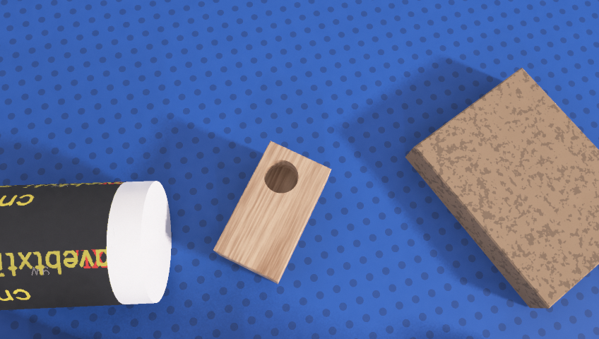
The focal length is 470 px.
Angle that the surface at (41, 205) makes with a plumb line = 60 deg
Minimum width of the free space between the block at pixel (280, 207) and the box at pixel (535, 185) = 0.052 m
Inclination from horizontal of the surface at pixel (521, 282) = 90 deg
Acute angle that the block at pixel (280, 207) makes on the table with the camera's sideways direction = 65 deg
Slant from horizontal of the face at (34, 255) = 17 deg
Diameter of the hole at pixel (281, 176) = 0.019 m
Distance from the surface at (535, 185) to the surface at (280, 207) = 0.146 m
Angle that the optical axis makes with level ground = 74 deg
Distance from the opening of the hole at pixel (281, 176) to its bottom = 0.014 m
